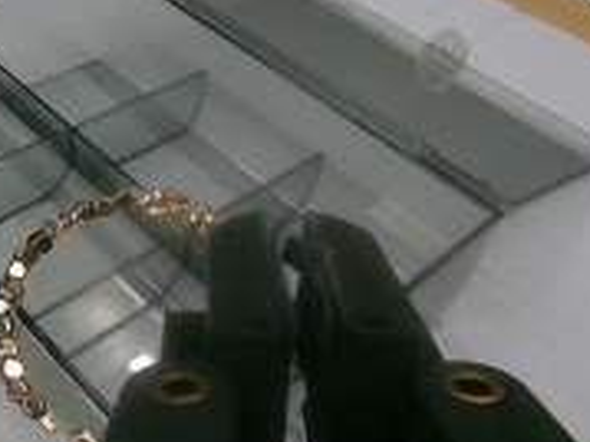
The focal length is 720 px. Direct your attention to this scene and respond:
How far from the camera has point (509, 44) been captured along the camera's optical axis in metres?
0.37

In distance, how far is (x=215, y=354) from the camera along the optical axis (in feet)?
0.26

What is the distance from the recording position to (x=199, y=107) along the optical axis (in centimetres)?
27.3

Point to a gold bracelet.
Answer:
(8, 341)

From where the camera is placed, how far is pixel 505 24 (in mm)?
383

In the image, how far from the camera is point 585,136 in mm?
321

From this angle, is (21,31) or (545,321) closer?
(545,321)

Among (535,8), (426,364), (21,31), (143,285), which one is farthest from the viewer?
(535,8)

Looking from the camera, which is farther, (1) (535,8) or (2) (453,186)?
(1) (535,8)

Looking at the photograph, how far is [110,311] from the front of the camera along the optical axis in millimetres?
208

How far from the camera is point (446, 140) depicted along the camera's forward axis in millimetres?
301

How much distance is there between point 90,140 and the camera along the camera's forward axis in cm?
23.3

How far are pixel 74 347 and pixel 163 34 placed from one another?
5.21 inches

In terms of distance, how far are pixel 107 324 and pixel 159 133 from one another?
3.39 inches

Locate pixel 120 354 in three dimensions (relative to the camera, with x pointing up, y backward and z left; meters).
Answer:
(-0.038, -0.199, 0.050)

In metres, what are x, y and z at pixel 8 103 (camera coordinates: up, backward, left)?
(0.043, -0.256, 0.106)

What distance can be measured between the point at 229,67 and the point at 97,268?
3.46 inches
